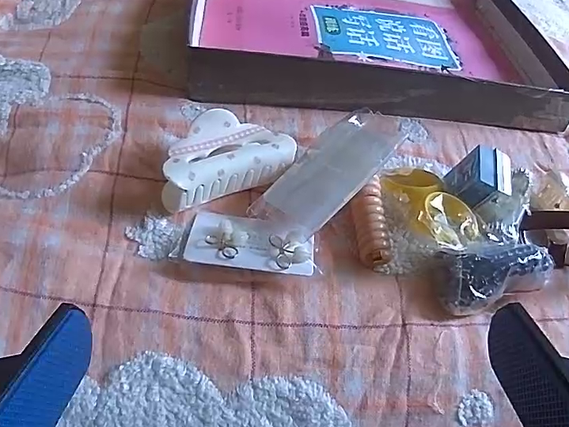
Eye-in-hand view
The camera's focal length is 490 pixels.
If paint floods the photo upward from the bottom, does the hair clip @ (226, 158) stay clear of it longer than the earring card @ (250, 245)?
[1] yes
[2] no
[1]
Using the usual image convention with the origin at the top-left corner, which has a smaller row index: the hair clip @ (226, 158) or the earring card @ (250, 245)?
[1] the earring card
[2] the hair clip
[2]
